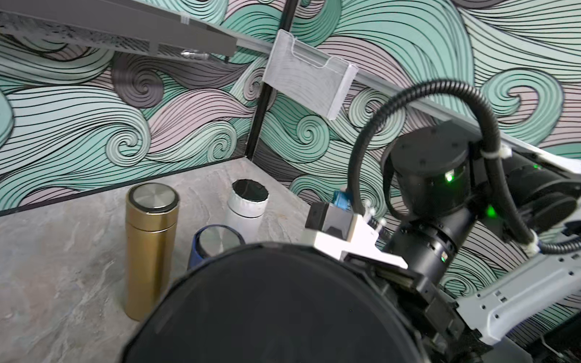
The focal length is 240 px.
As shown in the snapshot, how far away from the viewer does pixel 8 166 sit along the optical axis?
43.5 centimetres

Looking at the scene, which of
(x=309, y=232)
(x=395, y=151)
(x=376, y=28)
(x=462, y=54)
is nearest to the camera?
(x=309, y=232)

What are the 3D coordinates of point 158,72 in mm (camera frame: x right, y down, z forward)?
(-332, -255, 590)

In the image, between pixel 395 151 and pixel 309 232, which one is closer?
pixel 309 232

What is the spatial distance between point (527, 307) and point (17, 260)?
82.6 cm

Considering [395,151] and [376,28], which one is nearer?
[395,151]

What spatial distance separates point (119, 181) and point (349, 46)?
2.474ft

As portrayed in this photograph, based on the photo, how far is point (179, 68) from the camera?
0.63m

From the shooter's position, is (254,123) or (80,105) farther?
(254,123)

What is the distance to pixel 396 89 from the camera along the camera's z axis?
0.68 metres

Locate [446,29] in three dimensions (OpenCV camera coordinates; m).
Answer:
(0.375, -0.345, 0.626)

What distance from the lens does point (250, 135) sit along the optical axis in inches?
39.20

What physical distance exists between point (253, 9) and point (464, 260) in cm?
88.3

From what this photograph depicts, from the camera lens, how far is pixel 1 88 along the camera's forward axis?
0.39 meters

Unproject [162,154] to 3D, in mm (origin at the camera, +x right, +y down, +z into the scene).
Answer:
(-389, -76, 711)

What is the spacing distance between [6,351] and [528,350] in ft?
3.42

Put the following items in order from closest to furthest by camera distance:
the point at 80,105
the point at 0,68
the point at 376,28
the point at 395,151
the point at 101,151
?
the point at 395,151
the point at 0,68
the point at 80,105
the point at 101,151
the point at 376,28

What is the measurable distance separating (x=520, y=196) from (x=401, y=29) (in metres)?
0.58

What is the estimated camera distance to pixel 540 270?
0.40 meters

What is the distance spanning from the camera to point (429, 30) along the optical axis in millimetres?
644

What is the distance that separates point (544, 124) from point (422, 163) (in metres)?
0.57

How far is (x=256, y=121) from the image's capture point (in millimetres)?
969

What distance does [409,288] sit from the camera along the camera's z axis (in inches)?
8.17
